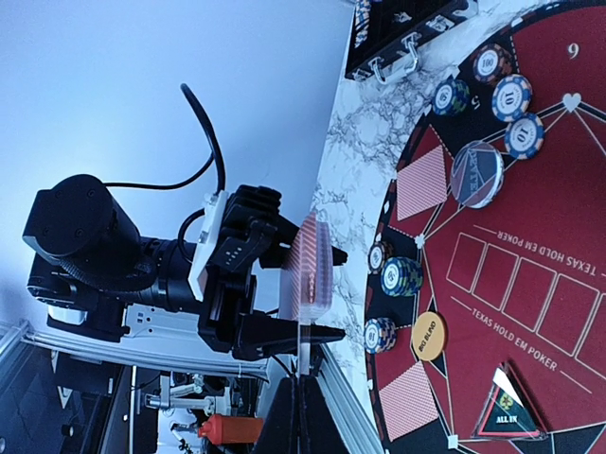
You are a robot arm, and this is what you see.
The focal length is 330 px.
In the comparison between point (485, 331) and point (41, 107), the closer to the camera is point (485, 331).
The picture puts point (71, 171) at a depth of 63 centimetres.
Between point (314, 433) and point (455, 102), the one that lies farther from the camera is point (455, 102).
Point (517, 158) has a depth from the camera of 22 centimetres.
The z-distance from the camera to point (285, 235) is 25 centimetres.
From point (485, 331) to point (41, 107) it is 89 centimetres.
